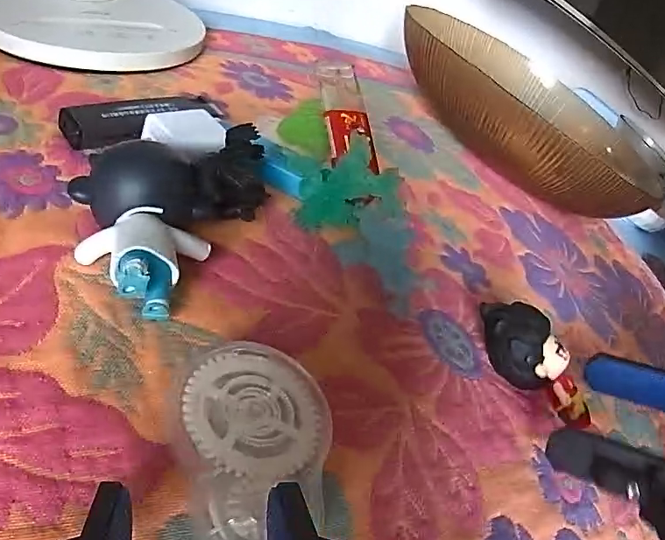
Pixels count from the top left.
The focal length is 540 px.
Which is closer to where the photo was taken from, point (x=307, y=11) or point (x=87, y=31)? Point (x=87, y=31).
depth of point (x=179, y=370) ~159 millimetres.
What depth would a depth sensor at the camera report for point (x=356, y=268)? ~237 millimetres.
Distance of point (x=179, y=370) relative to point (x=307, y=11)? ~472 millimetres.
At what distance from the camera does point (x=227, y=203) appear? ~194 millimetres.
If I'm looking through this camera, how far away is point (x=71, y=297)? ~160 millimetres.
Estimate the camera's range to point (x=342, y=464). ~160 millimetres.
